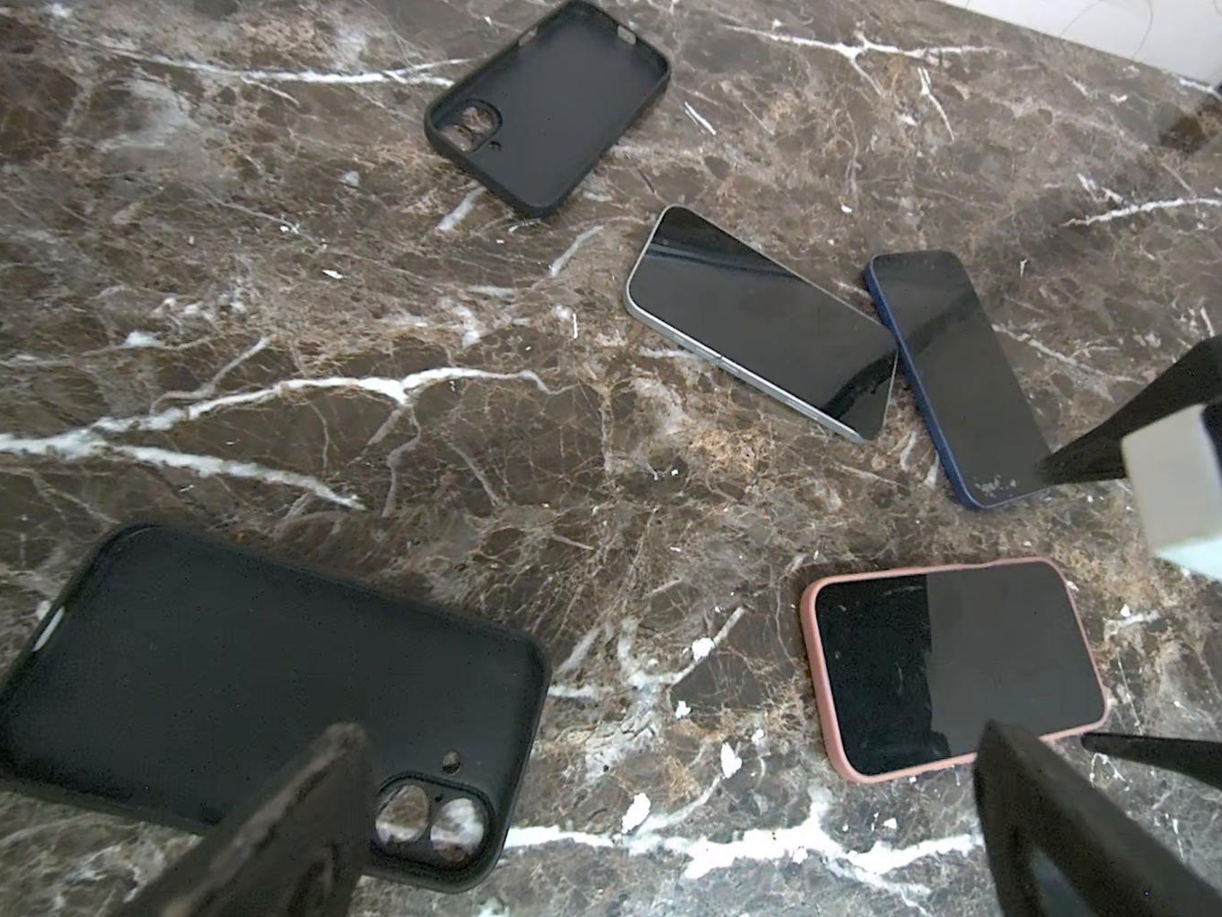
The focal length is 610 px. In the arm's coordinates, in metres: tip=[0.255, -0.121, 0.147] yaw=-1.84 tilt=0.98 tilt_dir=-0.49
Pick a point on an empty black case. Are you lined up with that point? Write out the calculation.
Empty black case: pixel (257, 694)
Spot straight below the gripper: (546, 764)
Error right in the picture ≈ -0.092 m
Error up in the picture ≈ 0.019 m
Picture right, in the arm's axes = (cos(yaw), sin(yaw)) = (cos(-1.84), sin(-1.84)) = (-0.266, -0.964)
Picture up, in the arm's axes = (-sin(yaw), cos(yaw)) = (0.964, -0.266)
Move = error right × picture right + error up × picture up = -0.092 × (-0.266, -0.964) + 0.019 × (0.964, -0.266) = (0.043, 0.084) m
Goal = tip + move = (0.255, -0.121) + (0.043, 0.084) = (0.298, -0.037) m
Distance to move = √(0.043² + 0.084²) = 0.094 m
Lined up (within 0.02 m)? 0.094 ≥ 0.02, so no
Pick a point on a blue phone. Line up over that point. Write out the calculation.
Blue phone: pixel (959, 375)
Spot straight below the gripper: (546, 764)
Error right in the picture ≈ 0.210 m
Error up in the picture ≈ 0.176 m
Picture right, in the arm's axes = (cos(yaw), sin(yaw)) = (cos(-1.84), sin(-1.84)) = (-0.266, -0.964)
Picture up, in the arm's axes = (-sin(yaw), cos(yaw)) = (0.964, -0.266)
Move = error right × picture right + error up × picture up = 0.210 × (-0.266, -0.964) + 0.176 × (0.964, -0.266) = (0.114, -0.249) m
Goal = tip + move = (0.255, -0.121) + (0.114, -0.249) = (0.369, -0.370) m
Distance to move = √(0.114² + (-0.249)²) = 0.274 m
Lined up to begin with (within 0.02 m)? 0.274 ≥ 0.02, so no
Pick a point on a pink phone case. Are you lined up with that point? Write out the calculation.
Pink phone case: pixel (956, 668)
Spot straight below the gripper: (546, 764)
Error right in the picture ≈ 0.174 m
Error up in the picture ≈ 0.034 m
Picture right, in the arm's axes = (cos(yaw), sin(yaw)) = (cos(-1.84), sin(-1.84)) = (-0.266, -0.964)
Picture up, in the arm's axes = (-sin(yaw), cos(yaw)) = (0.964, -0.266)
Move = error right × picture right + error up × picture up = 0.174 × (-0.266, -0.964) + 0.034 × (0.964, -0.266) = (-0.014, -0.177) m
Goal = tip + move = (0.255, -0.121) + (-0.014, -0.177) = (0.241, -0.298) m
Distance to move = √((-0.014)² + (-0.177)²) = 0.178 m
Lined up (within 0.02 m)? 0.178 ≥ 0.02, so no
